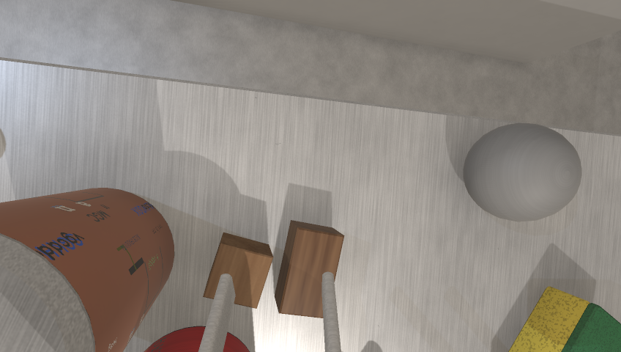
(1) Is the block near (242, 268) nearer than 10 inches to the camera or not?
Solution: Yep.
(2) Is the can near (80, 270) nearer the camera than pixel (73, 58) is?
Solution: Yep.
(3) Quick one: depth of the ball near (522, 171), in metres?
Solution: The depth is 0.171 metres.
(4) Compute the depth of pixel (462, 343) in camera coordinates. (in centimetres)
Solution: 23.0 centimetres, roughly.
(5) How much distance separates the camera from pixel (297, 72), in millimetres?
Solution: About 809 millimetres from the camera.
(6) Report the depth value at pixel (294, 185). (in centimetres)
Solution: Approximately 19.8 centimetres.
